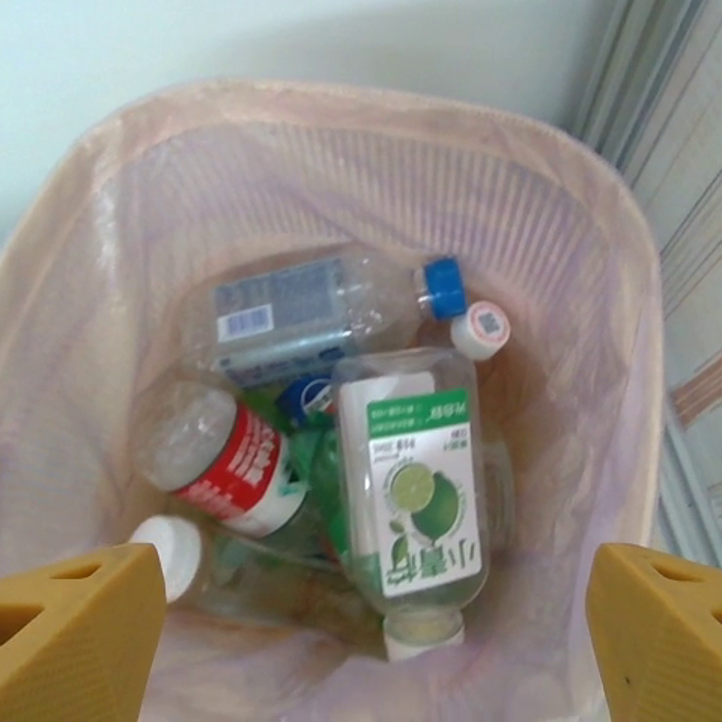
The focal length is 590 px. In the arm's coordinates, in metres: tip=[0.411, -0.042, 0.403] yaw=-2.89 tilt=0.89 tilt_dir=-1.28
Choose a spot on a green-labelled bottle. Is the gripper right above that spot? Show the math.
Green-labelled bottle: pixel (412, 504)
Going straight down, the gripper lands at: (398, 603)
Error right in the image ≈ 0.008 m
Error up in the image ≈ 0.042 m
Image right, in the arm's axes = (cos(yaw), sin(yaw)) = (cos(-2.89), sin(-2.89)) = (-0.969, -0.249)
Image up, in the arm's axes = (-sin(yaw), cos(yaw)) = (0.249, -0.969)
Move = error right × image right + error up × image up = 0.008 × (-0.969, -0.249) + 0.042 × (0.249, -0.969) = (0.003, -0.043) m
Target = tip + move = (0.411, -0.042) + (0.003, -0.043) = (0.414, -0.085) m
Length of the move = √(0.003² + (-0.043)²) = 0.043 m
Lined up (within 0.02 m)? 0.043 ≥ 0.02, so no
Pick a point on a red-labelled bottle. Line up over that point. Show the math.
Red-labelled bottle: pixel (232, 459)
Going straight down, the gripper lands at: (398, 603)
Error right in the image ≈ -0.086 m
Error up in the image ≈ 0.068 m
Image right, in the arm's axes = (cos(yaw), sin(yaw)) = (cos(-2.89), sin(-2.89)) = (-0.969, -0.249)
Image up, in the arm's axes = (-sin(yaw), cos(yaw)) = (0.249, -0.969)
Move = error right × image right + error up × image up = -0.086 × (-0.969, -0.249) + 0.068 × (0.249, -0.969) = (0.100, -0.044) m
Target = tip + move = (0.411, -0.042) + (0.100, -0.044) = (0.511, -0.086) m
Length of the move = √(0.100² + (-0.044)²) = 0.109 m
Lined up already (within 0.02 m)? 0.109 ≥ 0.02, so no
